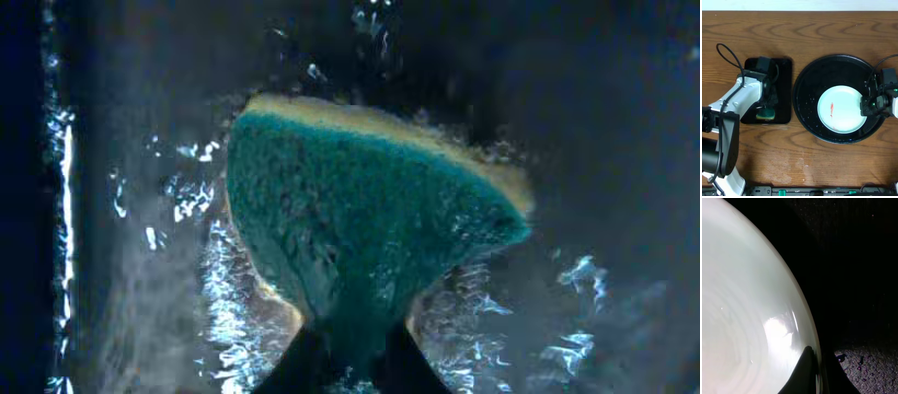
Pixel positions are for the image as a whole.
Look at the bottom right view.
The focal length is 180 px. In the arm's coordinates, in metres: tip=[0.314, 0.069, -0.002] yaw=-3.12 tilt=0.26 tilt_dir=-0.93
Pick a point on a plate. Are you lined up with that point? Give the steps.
Plate: pixel (712, 301)
Going straight down, the gripper lands at: (815, 349)
Gap right in the picture ≈ -0.065 m
Gap up in the picture ≈ 0.026 m
Picture right, in the arm's axes = (cos(yaw), sin(yaw)) = (cos(-3.12), sin(-3.12)) = (-1.000, -0.022)
Picture up, in the arm's axes = (-sin(yaw), cos(yaw)) = (0.022, -1.000)
Move = gap right · picture right + gap up · picture up = -0.065 · (-1.000, -0.022) + 0.026 · (0.022, -1.000) = (0.066, -0.025) m
New position = tip + move = (0.314, 0.069) + (0.066, -0.025) = (0.380, 0.044) m
Length of the move = √(0.066² + (-0.025)²) = 0.071 m
Lined up (within 0.02 m)? 0.071 ≥ 0.02, so no
